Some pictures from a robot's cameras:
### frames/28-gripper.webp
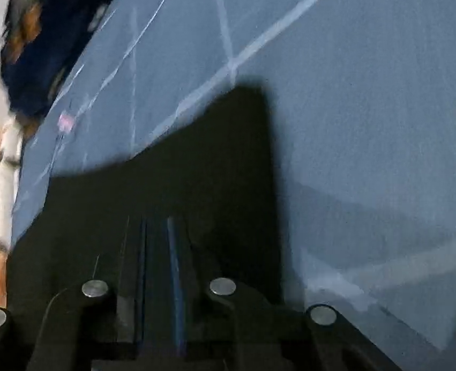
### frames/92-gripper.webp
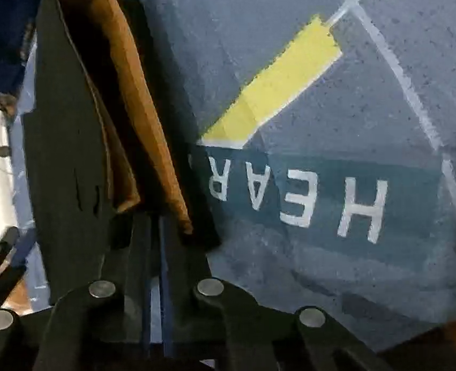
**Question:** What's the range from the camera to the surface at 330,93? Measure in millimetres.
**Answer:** The camera's distance to the surface at 330,93 comes out to 99 mm.

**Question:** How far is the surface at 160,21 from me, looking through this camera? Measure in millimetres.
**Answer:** The surface at 160,21 has a depth from the camera of 166 mm.

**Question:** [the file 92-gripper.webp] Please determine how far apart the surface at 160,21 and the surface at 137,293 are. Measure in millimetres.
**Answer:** Measured in 3D, the distance from the surface at 160,21 to the surface at 137,293 is 147 mm.

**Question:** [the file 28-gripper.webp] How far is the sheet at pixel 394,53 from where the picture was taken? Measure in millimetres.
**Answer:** The z-distance from the camera to the sheet at pixel 394,53 is 105 mm.

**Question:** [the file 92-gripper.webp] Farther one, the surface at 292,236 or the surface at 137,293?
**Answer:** Comparing the surface at 137,293 and the surface at 292,236, the more distant object is the surface at 292,236.

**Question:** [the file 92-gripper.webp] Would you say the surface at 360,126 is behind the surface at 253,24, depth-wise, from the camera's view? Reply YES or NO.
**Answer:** NO

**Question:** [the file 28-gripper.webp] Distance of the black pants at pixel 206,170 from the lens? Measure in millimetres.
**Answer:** The camera sees the black pants at pixel 206,170 at a depth of 174 mm.

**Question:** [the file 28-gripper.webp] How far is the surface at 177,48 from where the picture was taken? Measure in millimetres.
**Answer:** Seen from the camera, the surface at 177,48 lies at a depth of 227 mm.

